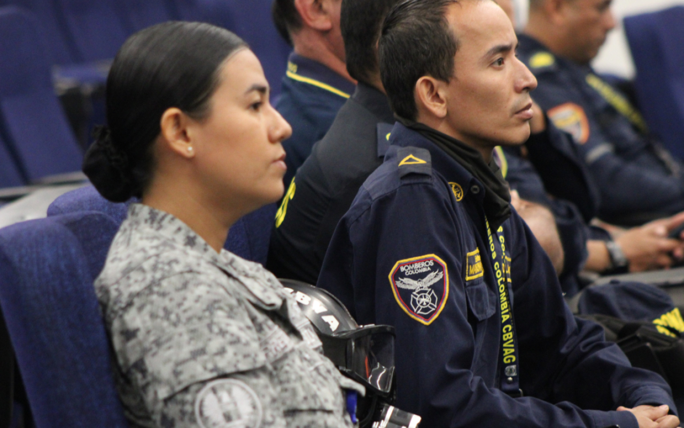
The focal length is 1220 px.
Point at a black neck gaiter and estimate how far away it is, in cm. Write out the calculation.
Position in the image: (475, 168)
Opposite edges: (402, 117), (510, 215)
Size in pixels = sqrt((510 - 402)^2 + (215 - 117)^2) = 146 px
Physical size ≈ 20.2 cm
Distance from the camera = focal length * physical size / size in pixels = 1220 * 20.2 / 146 = 168.8 cm
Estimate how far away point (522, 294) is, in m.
1.809
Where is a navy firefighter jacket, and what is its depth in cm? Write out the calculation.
Position in the image: (465, 307)
Opposite edges: (358, 195), (635, 427)
Size in pixels = sqrt((635 - 358)^2 + (427 - 195)^2) = 361 px
Physical size ≈ 48.7 cm
Distance from the camera = focal length * physical size / size in pixels = 1220 * 48.7 / 361 = 164.6 cm
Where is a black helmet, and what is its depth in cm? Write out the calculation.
Position in the image: (349, 338)
Opposite edges: (290, 279), (393, 397)
Size in pixels = sqrt((393 - 290)^2 + (397 - 279)^2) = 157 px
Physical size ≈ 19.6 cm
Distance from the camera = focal length * physical size / size in pixels = 1220 * 19.6 / 157 = 152.3 cm
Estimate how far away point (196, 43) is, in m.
1.400
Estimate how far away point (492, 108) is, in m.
1.714
